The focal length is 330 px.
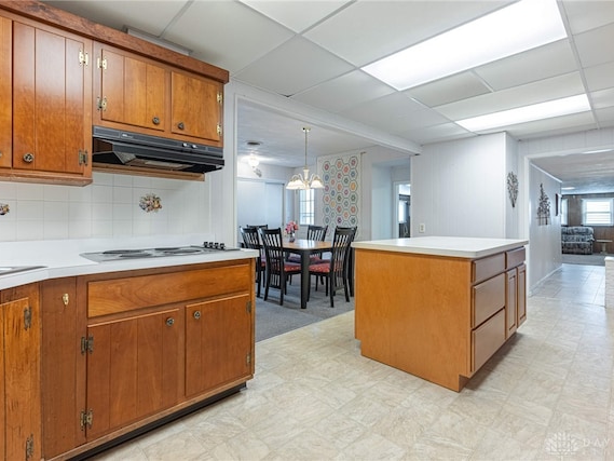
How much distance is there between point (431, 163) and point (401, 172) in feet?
4.36

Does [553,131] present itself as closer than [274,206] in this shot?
Yes

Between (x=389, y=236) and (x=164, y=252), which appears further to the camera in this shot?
(x=389, y=236)

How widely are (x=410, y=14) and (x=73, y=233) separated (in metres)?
2.35

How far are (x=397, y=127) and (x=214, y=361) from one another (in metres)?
3.49

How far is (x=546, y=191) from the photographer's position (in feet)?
21.1

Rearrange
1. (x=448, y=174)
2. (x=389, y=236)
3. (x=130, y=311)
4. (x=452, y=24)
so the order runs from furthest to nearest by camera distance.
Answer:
(x=389, y=236) > (x=448, y=174) > (x=452, y=24) > (x=130, y=311)

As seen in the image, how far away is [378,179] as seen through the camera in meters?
6.13

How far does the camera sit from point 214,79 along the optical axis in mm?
2262

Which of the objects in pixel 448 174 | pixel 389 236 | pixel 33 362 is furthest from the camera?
pixel 389 236

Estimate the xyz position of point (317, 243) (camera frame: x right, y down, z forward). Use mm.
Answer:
(169, 192, 4845)

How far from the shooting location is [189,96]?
2146 millimetres

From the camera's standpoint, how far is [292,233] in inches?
214

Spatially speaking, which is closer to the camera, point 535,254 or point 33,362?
point 33,362

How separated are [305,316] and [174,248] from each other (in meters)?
1.95

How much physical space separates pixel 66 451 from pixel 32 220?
1.19m

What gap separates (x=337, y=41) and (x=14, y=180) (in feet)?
6.69

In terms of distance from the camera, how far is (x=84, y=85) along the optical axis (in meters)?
1.77

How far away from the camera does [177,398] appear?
1800mm

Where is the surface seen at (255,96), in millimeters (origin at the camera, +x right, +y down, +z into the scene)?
(-459, -1201, 2944)

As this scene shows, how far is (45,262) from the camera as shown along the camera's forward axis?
5.18 ft

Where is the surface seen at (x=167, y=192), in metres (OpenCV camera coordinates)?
(-1.00, -0.27, 2.40)

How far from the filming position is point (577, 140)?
165 inches
